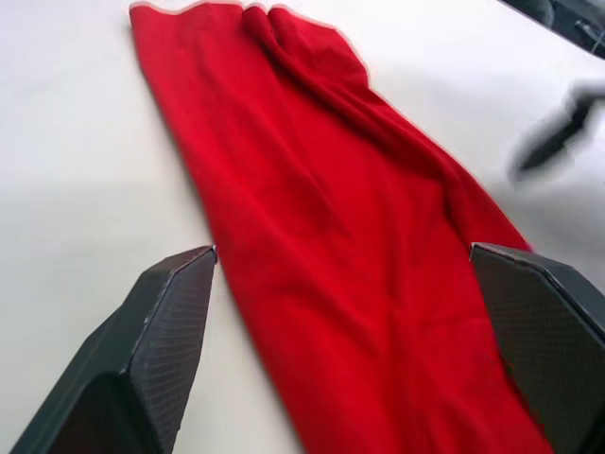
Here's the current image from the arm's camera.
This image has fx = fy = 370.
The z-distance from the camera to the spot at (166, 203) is 19.9 cm.
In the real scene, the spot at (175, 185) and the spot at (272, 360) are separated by 11.1 cm, point to point.
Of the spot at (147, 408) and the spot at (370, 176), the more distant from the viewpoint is the spot at (370, 176).
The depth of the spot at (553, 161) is 28.2 cm.
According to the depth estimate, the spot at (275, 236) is 18.8 cm from the camera.
